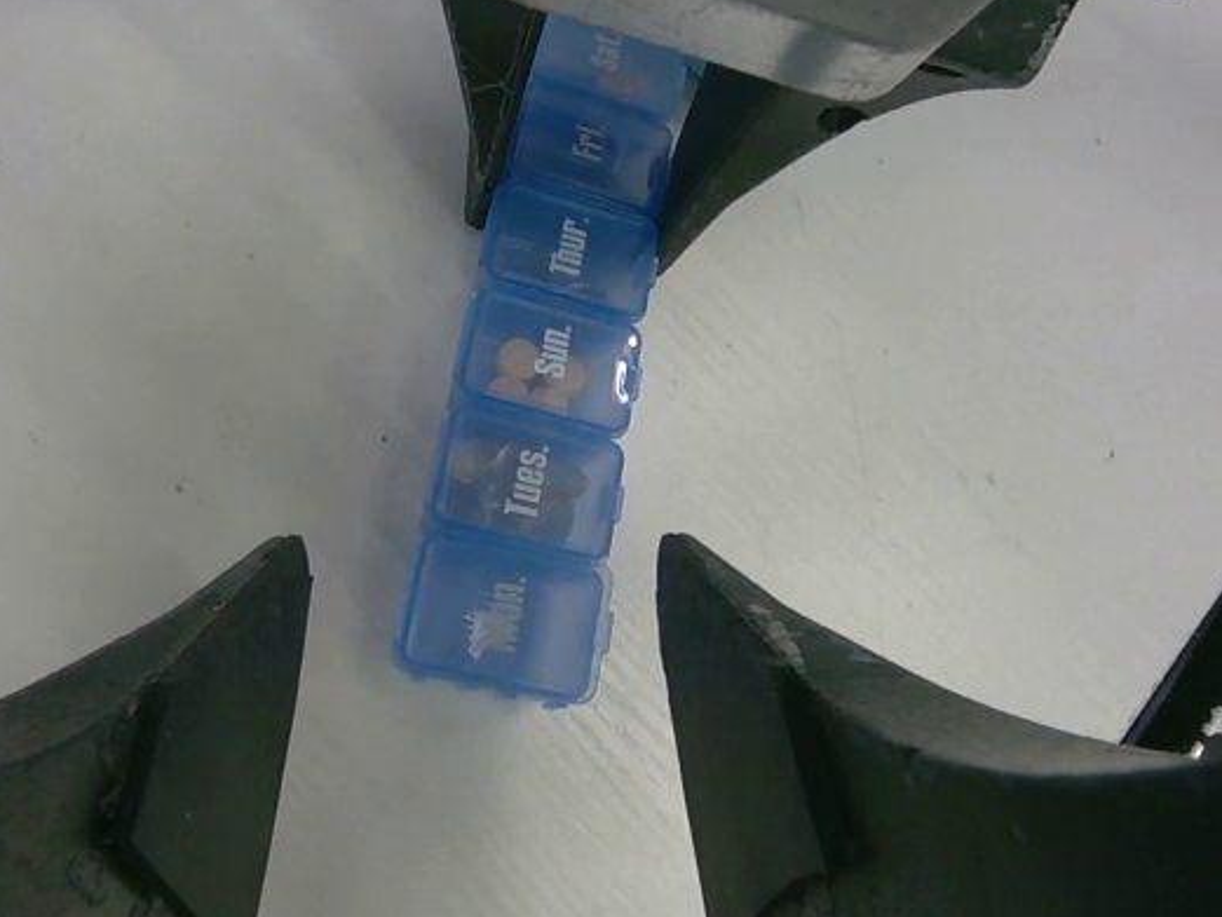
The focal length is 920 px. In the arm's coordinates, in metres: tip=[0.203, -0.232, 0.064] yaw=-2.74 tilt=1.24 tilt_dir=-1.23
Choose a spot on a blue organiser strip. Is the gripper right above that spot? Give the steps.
Blue organiser strip: pixel (507, 603)
Going straight down, the gripper lands at: (449, 594)
Gap right in the image ≈ 0.011 m
Gap up in the image ≈ -0.002 m
Image right, in the arm's axes = (cos(yaw), sin(yaw)) = (cos(-2.74), sin(-2.74)) = (-0.920, -0.391)
Image up, in the arm's axes = (-sin(yaw), cos(yaw)) = (0.391, -0.920)
Move = gap right × image right + gap up × image up = 0.011 × (-0.920, -0.391) + (-0.002) × (0.391, -0.920) = (-0.011, -0.002) m
Goal = tip + move = (0.203, -0.232) + (-0.011, -0.002) = (0.192, -0.234) m
Distance to move = √((-0.011)² + (-0.002)²) = 0.011 m
Lined up (within 0.02 m)? 0.011 < 0.02, so yes
